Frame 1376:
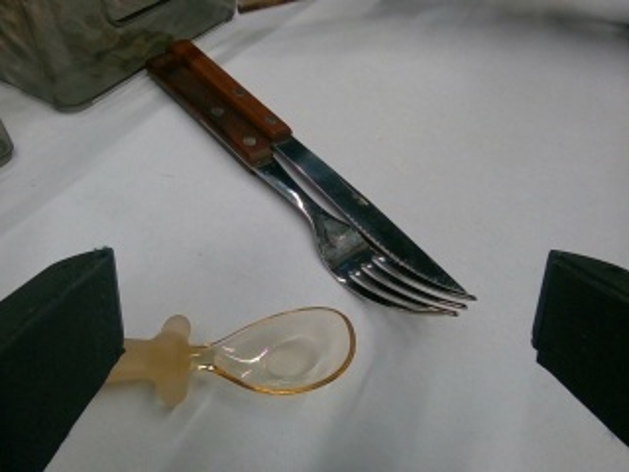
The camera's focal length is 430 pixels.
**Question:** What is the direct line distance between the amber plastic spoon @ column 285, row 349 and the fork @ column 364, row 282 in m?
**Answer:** Somewhere around 0.040 m.

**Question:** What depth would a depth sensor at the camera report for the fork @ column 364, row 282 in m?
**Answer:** Roughly 0.163 m from the viewpoint.

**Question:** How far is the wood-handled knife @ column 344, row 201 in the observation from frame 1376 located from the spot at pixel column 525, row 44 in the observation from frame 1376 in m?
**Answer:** It comes to 0.243 m.

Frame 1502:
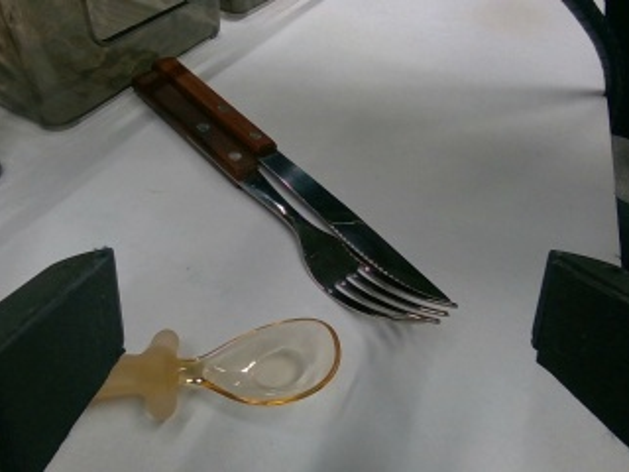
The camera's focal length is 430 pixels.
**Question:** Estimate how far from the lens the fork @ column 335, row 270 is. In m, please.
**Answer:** Estimated at 0.171 m.

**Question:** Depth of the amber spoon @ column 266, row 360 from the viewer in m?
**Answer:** It's about 0.144 m away.

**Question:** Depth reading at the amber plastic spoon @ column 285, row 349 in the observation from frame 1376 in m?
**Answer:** Roughly 0.142 m.

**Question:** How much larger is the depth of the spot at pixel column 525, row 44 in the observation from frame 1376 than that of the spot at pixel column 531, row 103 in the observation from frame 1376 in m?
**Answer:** Something like 0.057 m.

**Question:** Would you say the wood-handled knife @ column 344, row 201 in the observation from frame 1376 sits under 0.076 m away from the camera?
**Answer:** No

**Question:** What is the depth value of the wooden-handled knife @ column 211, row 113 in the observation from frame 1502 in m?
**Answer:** Approximately 0.216 m.

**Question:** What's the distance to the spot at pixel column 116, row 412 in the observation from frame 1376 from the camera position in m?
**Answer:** Somewhere near 0.121 m.

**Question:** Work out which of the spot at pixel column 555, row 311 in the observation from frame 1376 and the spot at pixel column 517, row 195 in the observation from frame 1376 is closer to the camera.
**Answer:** The spot at pixel column 555, row 311 in the observation from frame 1376 is the nearer one.

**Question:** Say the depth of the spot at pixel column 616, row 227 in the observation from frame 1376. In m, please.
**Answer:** That's 0.209 m.

